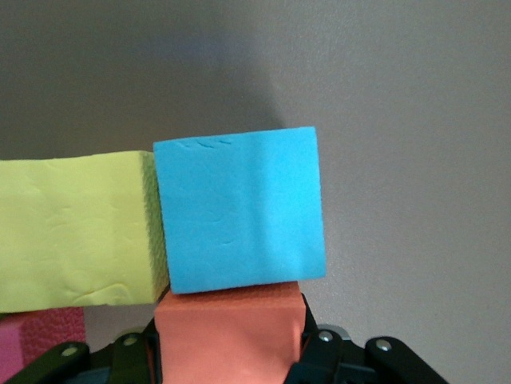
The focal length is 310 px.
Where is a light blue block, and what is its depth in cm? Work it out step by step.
Position in the image: (240, 194)
Edges: (163, 218), (320, 202)
Apparent size = √((320 − 163)² + (218 − 202)²) = 158 px
True size ≈ 6.0 cm
Depth = focal length × true size / apparent size = 310 × 6.0 / 158 = 11.8 cm
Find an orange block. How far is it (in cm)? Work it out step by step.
Position in the image: (227, 336)
Edges: (161, 343), (302, 331)
Apparent size = √((302 − 161)² + (343 − 331)²) = 142 px
True size ≈ 5.4 cm
Depth = focal length × true size / apparent size = 310 × 5.4 / 142 = 11.8 cm
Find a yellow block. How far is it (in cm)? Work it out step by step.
Position in the image: (82, 231)
Edges: (75, 157), (84, 305)
Apparent size = √((84 − 75)² + (305 − 157)²) = 148 px
True size ≈ 5.7 cm
Depth = focal length × true size / apparent size = 310 × 5.7 / 148 = 11.9 cm
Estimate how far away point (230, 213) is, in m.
0.12
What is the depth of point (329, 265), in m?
0.18
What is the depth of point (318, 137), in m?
0.17
